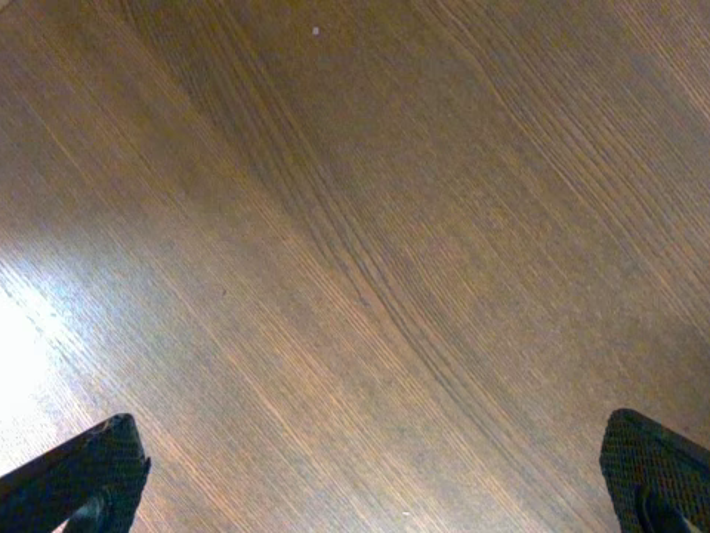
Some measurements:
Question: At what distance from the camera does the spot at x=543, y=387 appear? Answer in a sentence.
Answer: From where the picture was taken, the spot at x=543, y=387 is about 33.7 cm away.

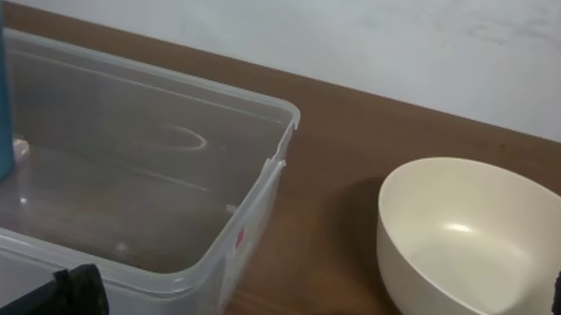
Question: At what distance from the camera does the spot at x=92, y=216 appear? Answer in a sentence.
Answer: From where the picture was taken, the spot at x=92, y=216 is about 35.4 cm away.

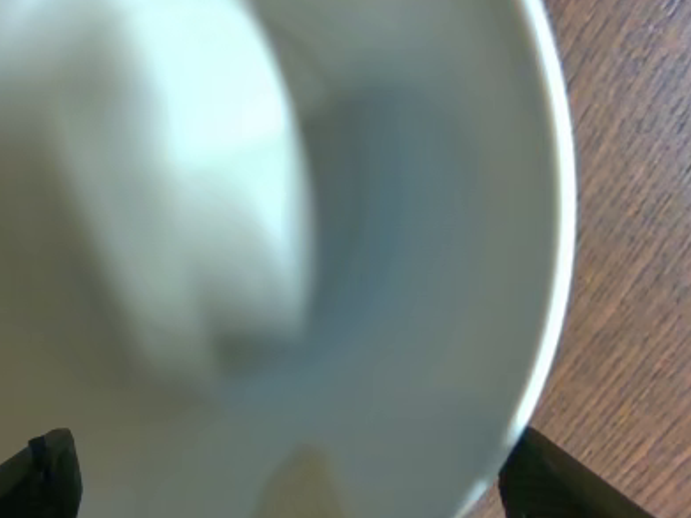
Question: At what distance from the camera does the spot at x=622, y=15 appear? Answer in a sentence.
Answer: From where the picture was taken, the spot at x=622, y=15 is about 12.9 cm away.

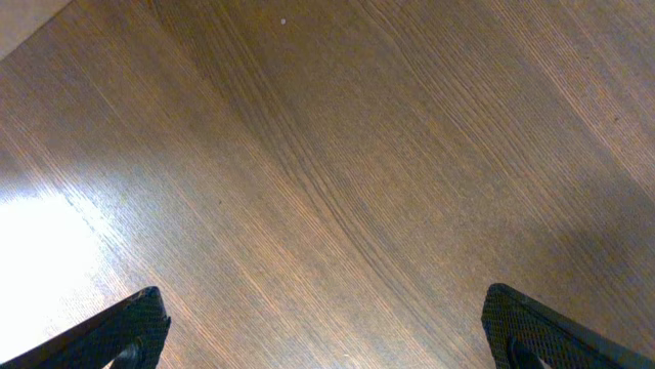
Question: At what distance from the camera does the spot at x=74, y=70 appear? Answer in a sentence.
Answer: From where the picture was taken, the spot at x=74, y=70 is about 35.4 cm away.

